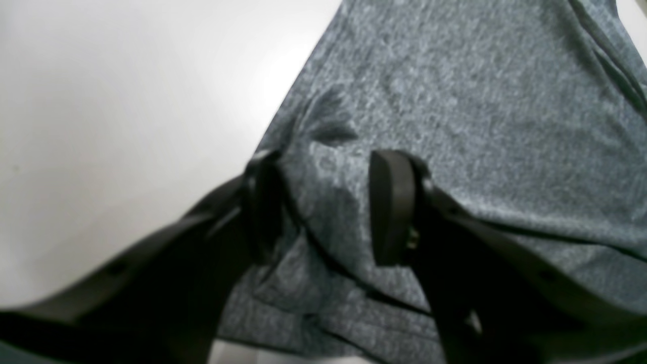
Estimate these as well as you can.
farther one between point 312,239 and the t-shirt at 455,101: the t-shirt at 455,101
deeper object, point 381,127 vs point 519,253: point 381,127
more distant: point 89,86 or point 539,225: point 539,225
estimated depth of point 326,305: 13.3 cm
